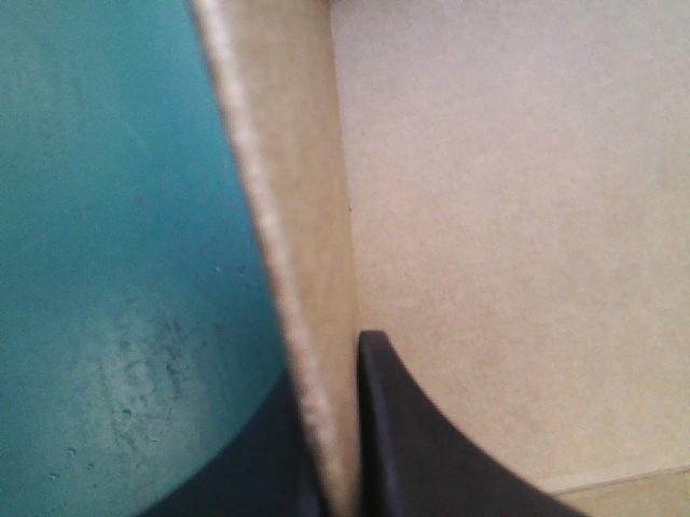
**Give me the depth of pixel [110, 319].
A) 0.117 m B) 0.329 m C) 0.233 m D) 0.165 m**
C) 0.233 m

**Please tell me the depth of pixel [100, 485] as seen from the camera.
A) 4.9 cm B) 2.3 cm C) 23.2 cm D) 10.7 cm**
C) 23.2 cm

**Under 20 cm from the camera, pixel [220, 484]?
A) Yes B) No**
A) Yes

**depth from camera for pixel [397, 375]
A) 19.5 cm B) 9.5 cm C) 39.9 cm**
B) 9.5 cm

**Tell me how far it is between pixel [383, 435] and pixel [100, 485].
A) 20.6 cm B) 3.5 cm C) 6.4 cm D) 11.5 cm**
A) 20.6 cm

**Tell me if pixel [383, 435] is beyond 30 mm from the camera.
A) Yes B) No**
A) Yes

